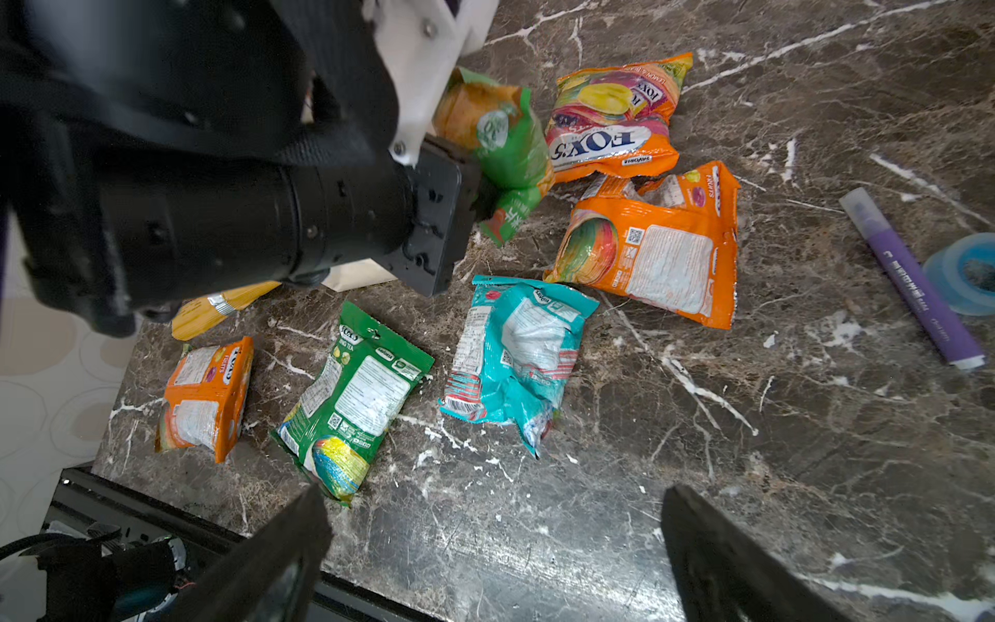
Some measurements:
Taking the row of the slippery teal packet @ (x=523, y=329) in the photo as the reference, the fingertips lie below it.
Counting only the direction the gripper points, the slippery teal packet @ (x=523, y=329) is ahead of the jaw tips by 20.3 centimeters.
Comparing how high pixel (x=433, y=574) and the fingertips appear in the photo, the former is lower.
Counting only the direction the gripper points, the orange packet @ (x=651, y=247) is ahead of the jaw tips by 20.5 centimeters.
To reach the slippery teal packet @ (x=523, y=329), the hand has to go right.
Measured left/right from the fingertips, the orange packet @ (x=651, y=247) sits 12.1 centimeters right.
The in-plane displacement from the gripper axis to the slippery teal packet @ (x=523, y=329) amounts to 2.2 centimeters right and 6.4 centimeters down.
